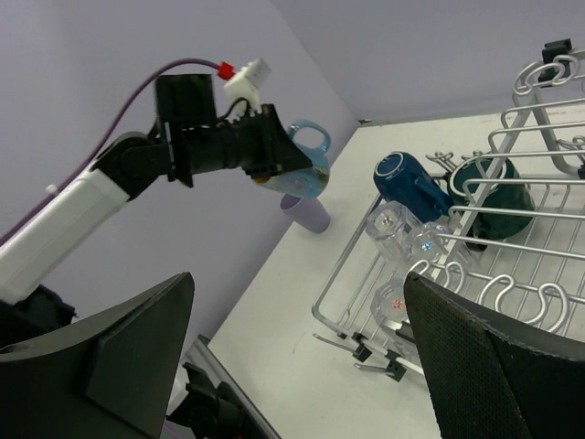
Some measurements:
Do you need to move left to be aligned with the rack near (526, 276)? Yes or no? no
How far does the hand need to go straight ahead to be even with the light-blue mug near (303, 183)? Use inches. 13.2 in from the fingertips.
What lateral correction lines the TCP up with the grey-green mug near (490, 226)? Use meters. My estimate is 0.246 m to the right.
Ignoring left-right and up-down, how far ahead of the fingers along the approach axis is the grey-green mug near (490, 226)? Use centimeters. Roughly 21.1 cm.
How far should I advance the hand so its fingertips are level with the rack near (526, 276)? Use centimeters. 16.7 cm forward.
